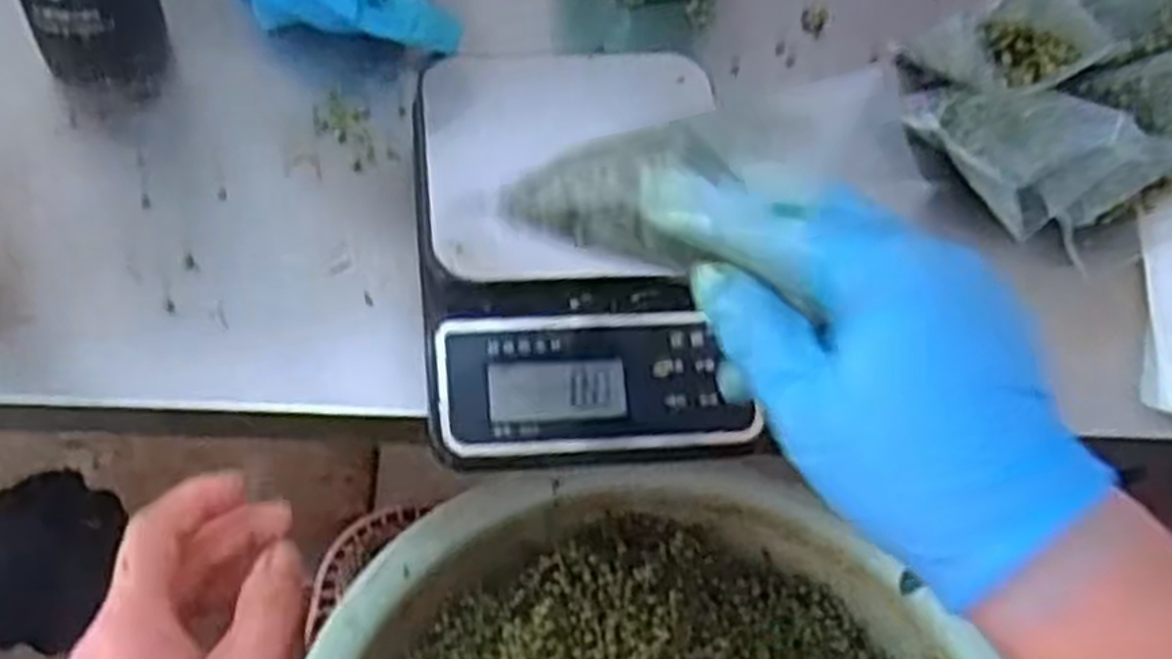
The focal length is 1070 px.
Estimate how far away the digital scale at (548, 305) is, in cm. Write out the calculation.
Endpoints: (587, 54), (587, 462)
Real size ≈ 19.3 cm
Apparent size = 462 − 54 = 408 px
Distance = focal length × real size ÷ apparent size = 1070 × 19.3 ÷ 408 = 50.6 cm
